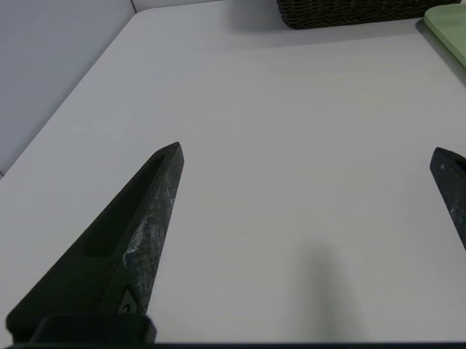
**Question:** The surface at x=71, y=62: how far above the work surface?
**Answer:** Approx. 19 mm.

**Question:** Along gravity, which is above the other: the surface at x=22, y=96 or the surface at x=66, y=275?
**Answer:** The surface at x=66, y=275.

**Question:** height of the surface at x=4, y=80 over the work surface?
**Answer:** Approx. 53 mm.

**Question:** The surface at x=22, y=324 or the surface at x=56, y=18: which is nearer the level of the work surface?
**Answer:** The surface at x=56, y=18.

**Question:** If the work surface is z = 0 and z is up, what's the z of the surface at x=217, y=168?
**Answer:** Approx. 0 mm.

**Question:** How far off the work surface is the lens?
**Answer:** Approx. 177 mm.

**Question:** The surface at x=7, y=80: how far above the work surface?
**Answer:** Approx. 51 mm.

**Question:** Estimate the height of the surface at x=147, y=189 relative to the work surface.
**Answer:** Approx. 111 mm.

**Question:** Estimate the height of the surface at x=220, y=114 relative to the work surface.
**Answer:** Approx. 0 mm.

